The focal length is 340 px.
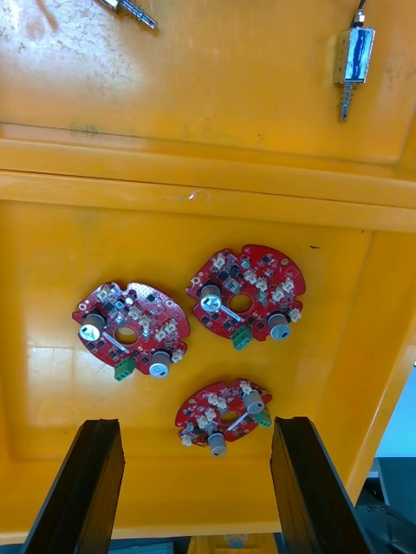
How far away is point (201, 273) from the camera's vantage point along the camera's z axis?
0.866 ft

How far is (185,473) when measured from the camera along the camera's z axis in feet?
1.116

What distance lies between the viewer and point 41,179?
17.4 cm

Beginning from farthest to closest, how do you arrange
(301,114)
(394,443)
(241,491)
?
(394,443) > (241,491) > (301,114)

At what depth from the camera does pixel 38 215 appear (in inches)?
9.56

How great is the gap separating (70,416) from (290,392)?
0.696ft

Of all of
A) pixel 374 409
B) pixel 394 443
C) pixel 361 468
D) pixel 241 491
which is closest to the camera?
pixel 374 409

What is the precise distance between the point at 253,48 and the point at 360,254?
17.6 centimetres

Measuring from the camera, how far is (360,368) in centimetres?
28.4

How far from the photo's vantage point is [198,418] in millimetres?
316

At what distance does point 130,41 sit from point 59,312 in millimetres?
202

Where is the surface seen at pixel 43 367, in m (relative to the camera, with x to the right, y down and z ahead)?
(-0.136, 0.086, 0.295)

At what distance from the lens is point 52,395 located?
1.009 feet

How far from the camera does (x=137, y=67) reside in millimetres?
214

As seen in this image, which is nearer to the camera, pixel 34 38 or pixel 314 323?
pixel 34 38

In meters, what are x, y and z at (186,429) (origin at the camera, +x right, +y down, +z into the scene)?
(-0.012, 0.153, 0.320)

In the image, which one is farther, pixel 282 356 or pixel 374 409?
pixel 282 356

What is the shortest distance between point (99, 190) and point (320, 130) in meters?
0.161

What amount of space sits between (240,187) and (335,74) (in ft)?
0.378

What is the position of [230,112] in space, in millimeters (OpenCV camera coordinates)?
(21, -106, 230)

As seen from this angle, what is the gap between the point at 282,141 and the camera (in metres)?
0.240

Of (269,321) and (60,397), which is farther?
(60,397)

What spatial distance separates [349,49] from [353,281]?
17.2 centimetres
